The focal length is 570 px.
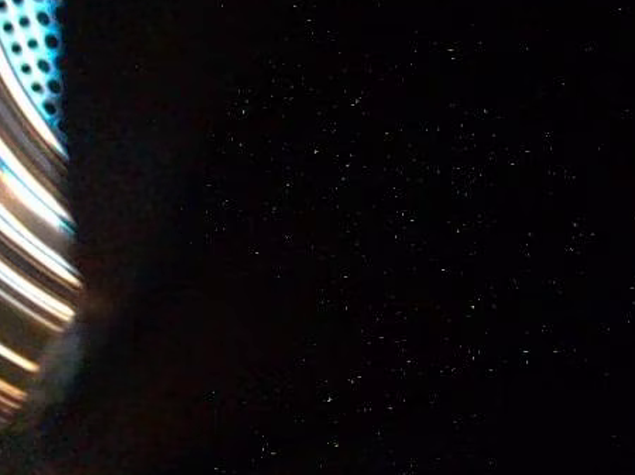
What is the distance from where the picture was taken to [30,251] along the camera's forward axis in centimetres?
36.9

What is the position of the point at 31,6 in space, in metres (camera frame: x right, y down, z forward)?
(-0.181, -0.147, 0.339)

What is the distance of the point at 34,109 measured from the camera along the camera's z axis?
1.173 feet

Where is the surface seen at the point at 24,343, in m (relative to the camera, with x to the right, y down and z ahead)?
(-0.194, 0.070, 0.367)

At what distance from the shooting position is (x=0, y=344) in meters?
0.36

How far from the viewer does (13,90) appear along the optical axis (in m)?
0.35

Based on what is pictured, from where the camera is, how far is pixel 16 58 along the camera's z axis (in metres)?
0.34

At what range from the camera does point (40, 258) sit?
371 mm

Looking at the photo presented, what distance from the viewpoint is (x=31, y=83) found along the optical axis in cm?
35.2

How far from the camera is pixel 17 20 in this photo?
340mm

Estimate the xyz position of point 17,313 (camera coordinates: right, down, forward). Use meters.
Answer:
(-0.200, 0.051, 0.368)

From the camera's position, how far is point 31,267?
0.37 meters
